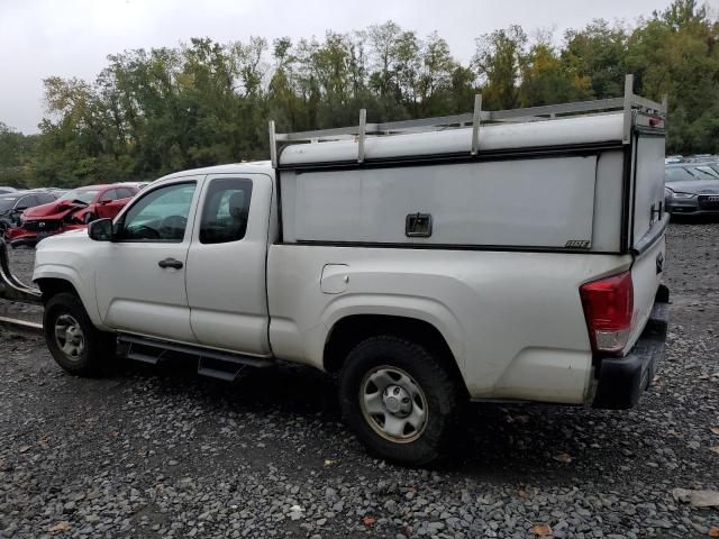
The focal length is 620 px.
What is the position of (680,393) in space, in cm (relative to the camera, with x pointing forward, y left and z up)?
(477, -248, -96)

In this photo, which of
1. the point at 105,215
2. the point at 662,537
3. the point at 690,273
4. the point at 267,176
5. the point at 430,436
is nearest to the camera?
the point at 662,537

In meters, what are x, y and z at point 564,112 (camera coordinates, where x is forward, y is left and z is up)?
(3.27, -1.08, 0.83)

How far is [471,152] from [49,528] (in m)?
3.08

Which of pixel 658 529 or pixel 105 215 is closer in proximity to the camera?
pixel 658 529

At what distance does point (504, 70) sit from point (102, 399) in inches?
2404

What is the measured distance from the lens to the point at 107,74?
59156 mm

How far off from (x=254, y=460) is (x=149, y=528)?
2.69 feet

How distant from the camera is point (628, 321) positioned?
10.0 feet

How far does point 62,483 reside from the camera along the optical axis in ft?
12.7

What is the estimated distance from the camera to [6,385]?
5.72 m

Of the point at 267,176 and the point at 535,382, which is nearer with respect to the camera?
the point at 535,382

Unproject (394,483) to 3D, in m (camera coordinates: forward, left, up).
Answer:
(3.61, -0.21, -1.25)

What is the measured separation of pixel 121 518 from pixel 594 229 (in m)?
2.96

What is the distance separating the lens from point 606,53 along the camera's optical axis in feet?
230

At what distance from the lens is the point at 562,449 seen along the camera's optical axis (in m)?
3.96

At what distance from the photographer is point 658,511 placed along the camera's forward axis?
3219 millimetres

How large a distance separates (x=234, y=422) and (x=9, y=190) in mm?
27799

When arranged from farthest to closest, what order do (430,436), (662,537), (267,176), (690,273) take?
(690,273) → (267,176) → (430,436) → (662,537)

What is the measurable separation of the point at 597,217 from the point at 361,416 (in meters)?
1.83

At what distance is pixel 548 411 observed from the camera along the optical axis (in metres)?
4.52

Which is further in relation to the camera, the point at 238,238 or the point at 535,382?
the point at 238,238

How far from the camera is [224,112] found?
6175 cm
